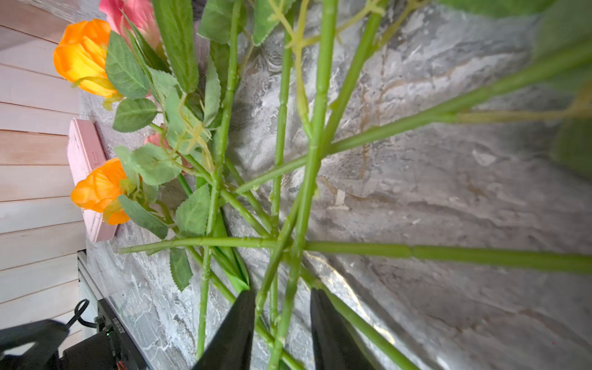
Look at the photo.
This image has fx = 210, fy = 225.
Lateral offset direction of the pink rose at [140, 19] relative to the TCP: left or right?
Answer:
For alignment with the pink rose at [140, 19], the direction of travel is left.
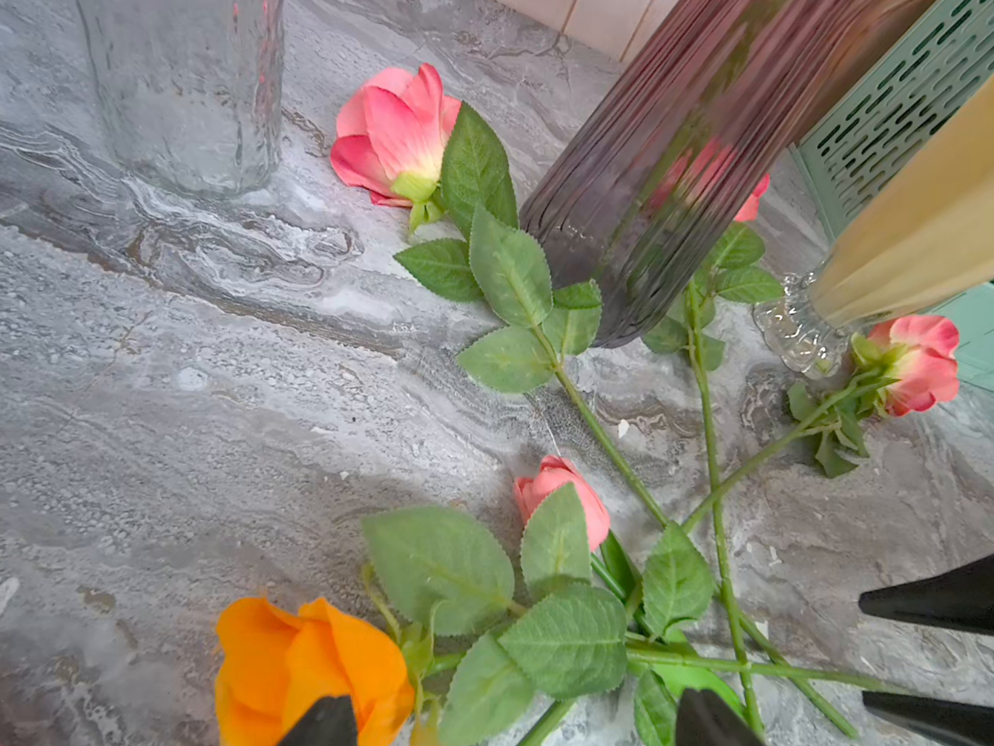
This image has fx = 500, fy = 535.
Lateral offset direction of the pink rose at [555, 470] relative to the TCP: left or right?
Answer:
For alignment with the pink rose at [555, 470], the direction of travel is right.
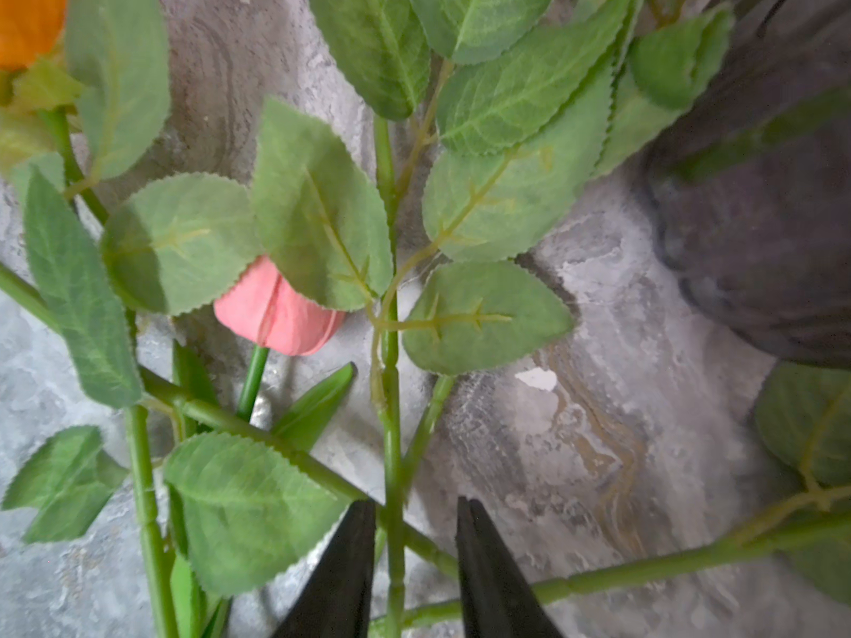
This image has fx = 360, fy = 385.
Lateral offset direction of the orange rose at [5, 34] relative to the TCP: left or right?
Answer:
For alignment with the orange rose at [5, 34], the direction of travel is left.
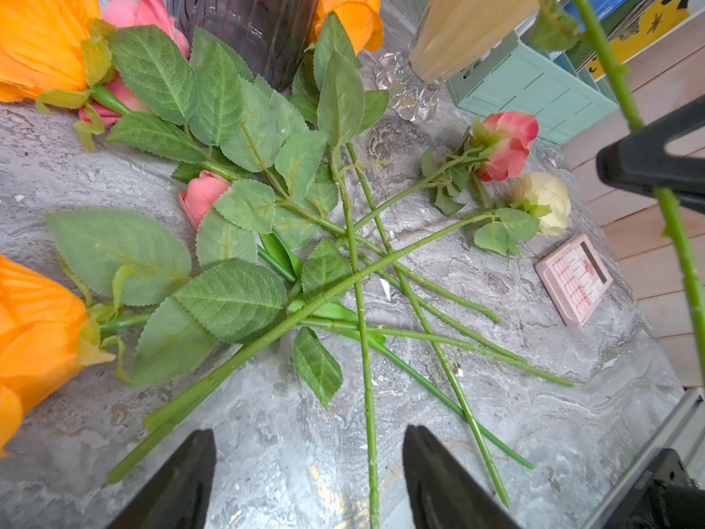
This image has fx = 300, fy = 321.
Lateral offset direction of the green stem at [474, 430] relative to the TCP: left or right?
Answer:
For alignment with the green stem at [474, 430], the direction of travel is right.
